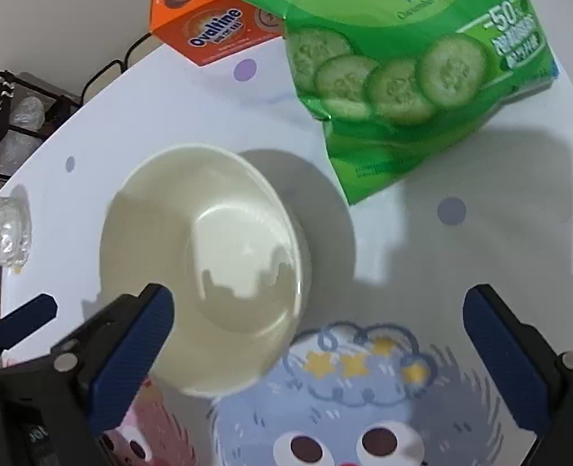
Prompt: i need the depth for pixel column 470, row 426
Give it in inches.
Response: Pixel column 470, row 426 sits about 6.1 in away.

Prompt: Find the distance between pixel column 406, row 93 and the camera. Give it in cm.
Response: About 12.0 cm from the camera.

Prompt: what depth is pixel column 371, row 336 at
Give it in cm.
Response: About 17.7 cm.

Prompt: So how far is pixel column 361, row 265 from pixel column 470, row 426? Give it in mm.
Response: Estimated: 116 mm.

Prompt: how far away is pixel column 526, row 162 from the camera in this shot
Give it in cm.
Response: Pixel column 526, row 162 sits about 14.6 cm away.

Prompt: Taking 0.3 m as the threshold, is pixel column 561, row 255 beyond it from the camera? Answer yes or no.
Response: no

